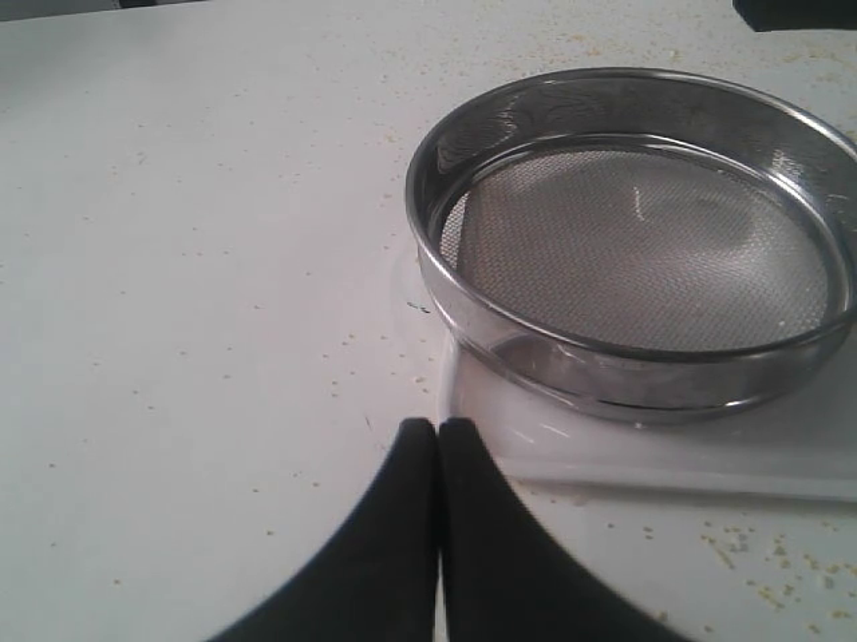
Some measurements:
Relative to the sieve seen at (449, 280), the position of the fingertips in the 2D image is lower.
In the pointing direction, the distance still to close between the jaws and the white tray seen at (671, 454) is 11.8 cm.
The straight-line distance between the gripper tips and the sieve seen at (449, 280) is 14.6 cm.
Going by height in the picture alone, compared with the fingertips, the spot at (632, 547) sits lower.
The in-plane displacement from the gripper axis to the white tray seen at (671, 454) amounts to 9.3 cm right and 7.7 cm down.
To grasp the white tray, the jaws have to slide right.
